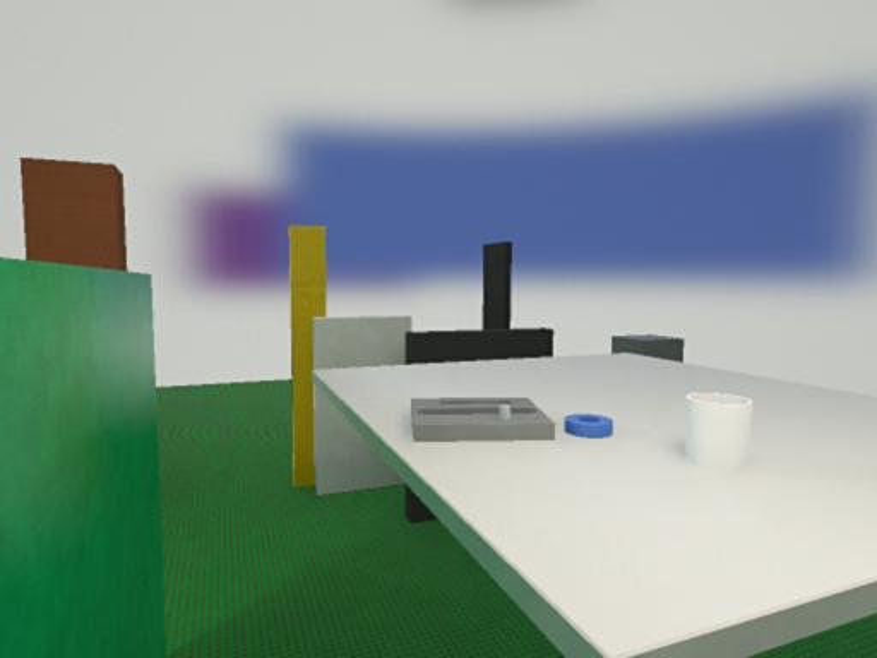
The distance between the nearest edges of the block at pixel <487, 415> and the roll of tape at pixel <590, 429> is 0.027 meters.
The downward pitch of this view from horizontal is 5°.
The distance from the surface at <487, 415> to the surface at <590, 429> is 0.148 meters.
